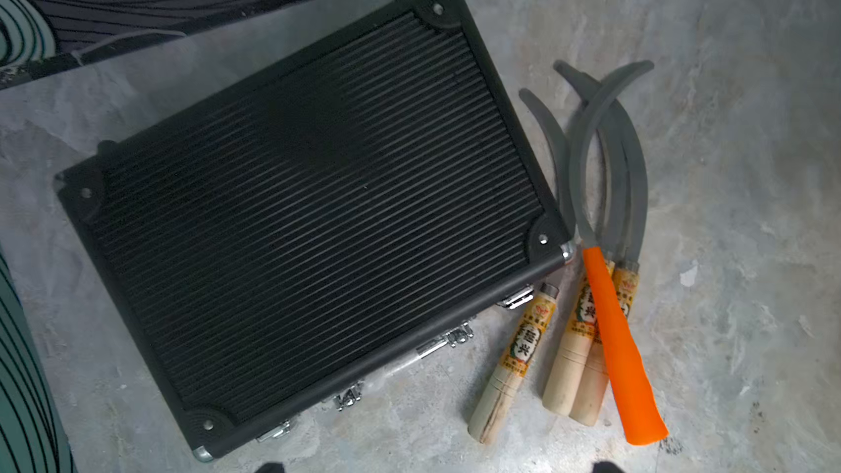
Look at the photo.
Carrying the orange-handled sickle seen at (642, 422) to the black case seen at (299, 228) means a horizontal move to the left in the frame.
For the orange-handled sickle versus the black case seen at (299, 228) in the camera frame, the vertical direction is down.
